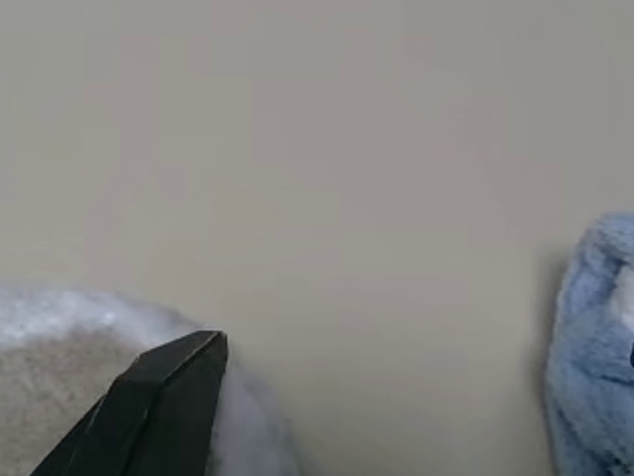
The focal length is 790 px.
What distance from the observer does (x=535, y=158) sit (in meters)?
0.213

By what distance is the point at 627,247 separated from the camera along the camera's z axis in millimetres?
146

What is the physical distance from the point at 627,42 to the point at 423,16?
72 mm

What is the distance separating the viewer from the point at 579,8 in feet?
0.839

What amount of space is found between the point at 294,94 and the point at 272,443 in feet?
0.300

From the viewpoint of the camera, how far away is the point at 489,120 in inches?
8.47

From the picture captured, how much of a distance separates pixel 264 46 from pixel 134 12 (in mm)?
33

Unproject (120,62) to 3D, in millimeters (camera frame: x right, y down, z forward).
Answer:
(-47, -42, 191)

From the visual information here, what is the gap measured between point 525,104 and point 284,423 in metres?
0.121

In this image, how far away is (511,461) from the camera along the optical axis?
161 millimetres

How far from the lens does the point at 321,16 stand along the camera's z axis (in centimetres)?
21.9

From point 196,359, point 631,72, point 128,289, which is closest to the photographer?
point 196,359

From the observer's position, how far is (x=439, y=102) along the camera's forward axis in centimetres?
21.3

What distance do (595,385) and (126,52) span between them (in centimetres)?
13.1

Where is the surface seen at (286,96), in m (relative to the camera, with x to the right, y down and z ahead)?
(-0.008, -0.035, 0.199)

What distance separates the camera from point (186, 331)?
0.503ft

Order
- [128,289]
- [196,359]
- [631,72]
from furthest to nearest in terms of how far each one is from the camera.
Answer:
[631,72]
[128,289]
[196,359]

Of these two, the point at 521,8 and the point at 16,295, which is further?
the point at 521,8

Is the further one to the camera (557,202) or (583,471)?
(557,202)

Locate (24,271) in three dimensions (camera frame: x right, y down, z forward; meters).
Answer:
(-0.057, 0.007, 0.155)

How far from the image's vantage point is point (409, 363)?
0.168 metres

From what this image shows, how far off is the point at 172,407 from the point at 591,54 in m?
0.193

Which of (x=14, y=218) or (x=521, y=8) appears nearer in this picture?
(x=14, y=218)
